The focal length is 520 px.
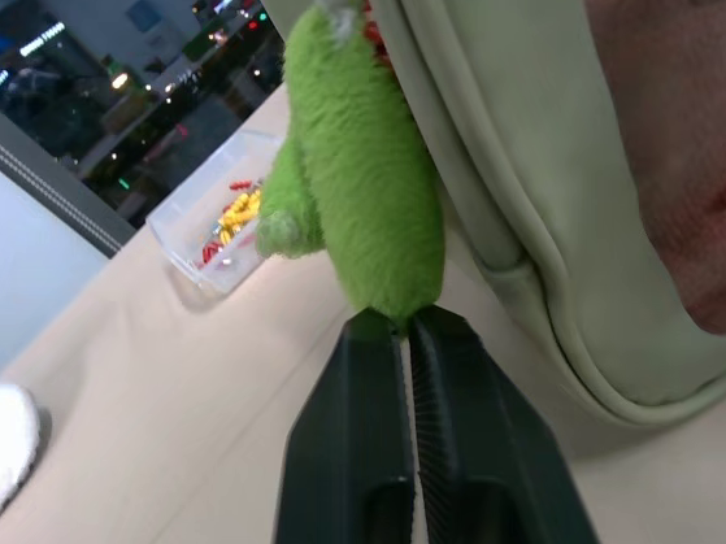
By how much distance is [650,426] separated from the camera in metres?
0.12

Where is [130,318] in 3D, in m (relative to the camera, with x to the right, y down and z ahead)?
(-0.181, 0.037, 0.390)

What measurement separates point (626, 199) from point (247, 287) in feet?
0.83

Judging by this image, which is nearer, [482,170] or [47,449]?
[482,170]

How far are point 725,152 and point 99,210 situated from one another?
0.73 meters

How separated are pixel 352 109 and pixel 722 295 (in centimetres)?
9.0

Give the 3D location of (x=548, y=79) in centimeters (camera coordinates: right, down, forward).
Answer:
(2.8, -2.9, 7.7)

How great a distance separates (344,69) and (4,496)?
1.092 feet

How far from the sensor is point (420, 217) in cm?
9.3

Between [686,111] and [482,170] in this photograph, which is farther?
[686,111]

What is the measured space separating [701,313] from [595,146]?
56mm

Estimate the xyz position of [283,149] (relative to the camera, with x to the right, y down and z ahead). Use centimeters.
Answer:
(-1.8, -2.7, 11.4)

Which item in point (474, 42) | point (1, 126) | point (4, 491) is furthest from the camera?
point (1, 126)

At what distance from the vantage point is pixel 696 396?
0.403 feet

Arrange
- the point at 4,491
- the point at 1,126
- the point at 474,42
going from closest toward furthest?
1. the point at 474,42
2. the point at 4,491
3. the point at 1,126

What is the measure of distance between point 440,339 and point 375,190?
0.03 metres

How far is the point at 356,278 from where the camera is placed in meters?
0.10

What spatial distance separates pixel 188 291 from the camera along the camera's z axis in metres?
0.36

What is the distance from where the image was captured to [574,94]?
3.13 inches

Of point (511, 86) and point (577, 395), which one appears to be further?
point (577, 395)

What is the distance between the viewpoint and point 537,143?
7.9 cm

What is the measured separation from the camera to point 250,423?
0.732 ft

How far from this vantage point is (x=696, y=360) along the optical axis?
0.392 ft
